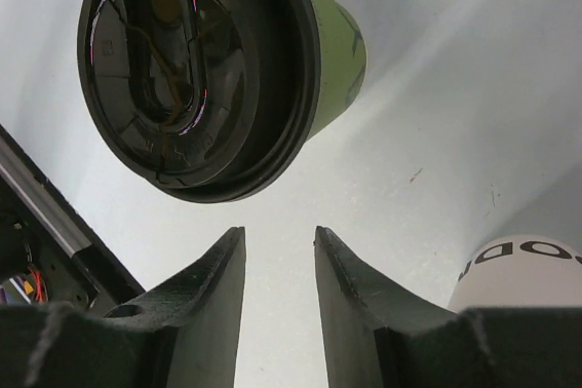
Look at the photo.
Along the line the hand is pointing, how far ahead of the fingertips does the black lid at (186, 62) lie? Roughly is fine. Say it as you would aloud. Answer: Twenty-four millimetres
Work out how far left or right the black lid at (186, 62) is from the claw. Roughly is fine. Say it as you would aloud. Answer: Left twenty-eight millimetres
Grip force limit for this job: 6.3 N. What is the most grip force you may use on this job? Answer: 6.3 N
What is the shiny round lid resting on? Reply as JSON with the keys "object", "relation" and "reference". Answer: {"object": "black lid", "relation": "on", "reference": "green cup"}
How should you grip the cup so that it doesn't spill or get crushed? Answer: Gently around its sides, keeping it upright
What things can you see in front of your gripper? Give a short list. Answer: Lidded green cup, white object with dark lettering, pale surface, colored wires
